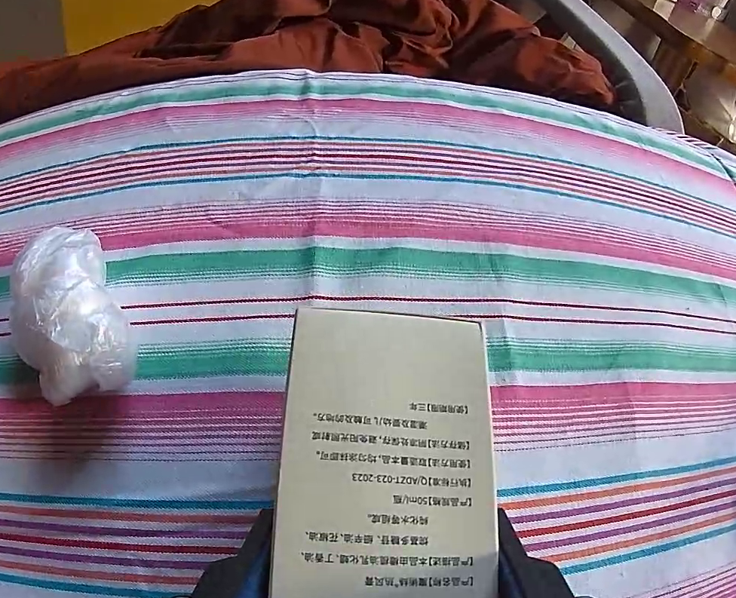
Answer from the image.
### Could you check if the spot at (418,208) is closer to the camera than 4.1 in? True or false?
False

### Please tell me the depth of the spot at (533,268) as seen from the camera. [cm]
20.0 cm

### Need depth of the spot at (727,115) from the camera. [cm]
60.7 cm

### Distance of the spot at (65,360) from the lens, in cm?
12.3 cm

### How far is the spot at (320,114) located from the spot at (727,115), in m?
0.797 m

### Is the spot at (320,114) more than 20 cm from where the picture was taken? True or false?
True

